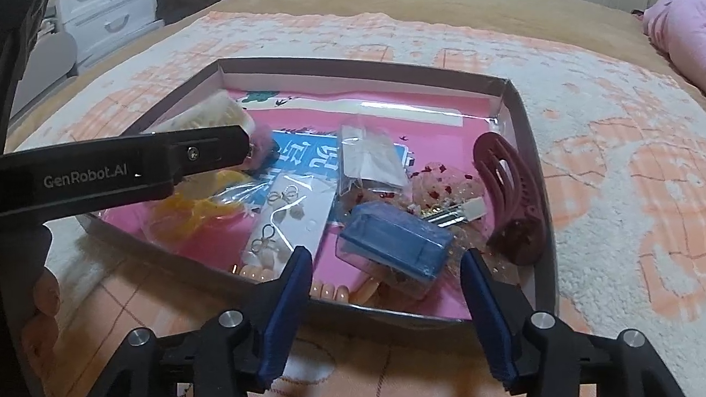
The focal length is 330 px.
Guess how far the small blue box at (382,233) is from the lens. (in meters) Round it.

It's 0.13 m away.

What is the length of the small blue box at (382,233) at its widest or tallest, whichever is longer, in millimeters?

Roughly 44 mm.

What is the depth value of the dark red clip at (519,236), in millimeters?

That's 146 mm.

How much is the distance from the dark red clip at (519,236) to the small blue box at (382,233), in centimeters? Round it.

They're about 7 cm apart.

